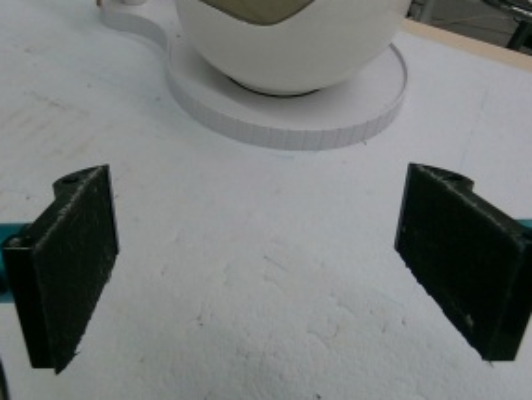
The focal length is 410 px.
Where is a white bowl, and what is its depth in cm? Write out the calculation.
Pixel: (292, 56)
Edge pixels: (190, 41), (389, 41)
Size in the image = 389 − 190 = 199 px
Real size ≈ 10.8 cm
Distance = focal length × real size / size in the image = 410 × 10.8 / 199 = 22.3 cm
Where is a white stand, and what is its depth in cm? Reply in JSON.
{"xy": [324, 120], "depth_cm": 23.8}
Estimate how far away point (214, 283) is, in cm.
18.0
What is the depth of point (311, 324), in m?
0.169
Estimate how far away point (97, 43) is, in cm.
31.0
